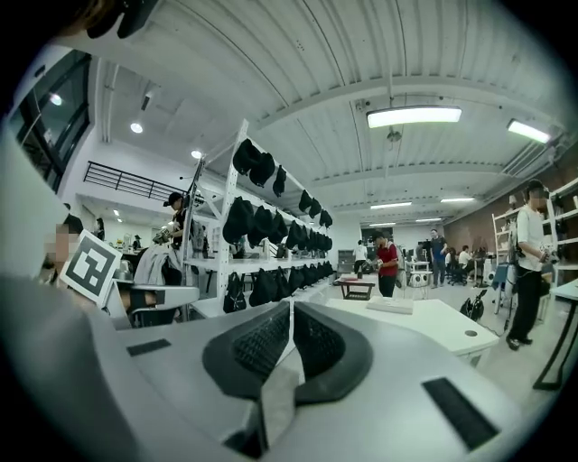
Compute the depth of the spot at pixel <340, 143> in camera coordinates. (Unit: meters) The spot at pixel <340, 143> sits about 1.99 m away.
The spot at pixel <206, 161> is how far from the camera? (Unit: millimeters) I'd estimate 1022 mm.
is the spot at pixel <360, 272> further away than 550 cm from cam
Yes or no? no
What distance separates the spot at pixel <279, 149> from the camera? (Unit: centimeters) 220 cm from the camera.
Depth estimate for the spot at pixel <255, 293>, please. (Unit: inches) Somewhere near 31 in.
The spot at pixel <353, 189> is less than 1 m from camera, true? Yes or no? no
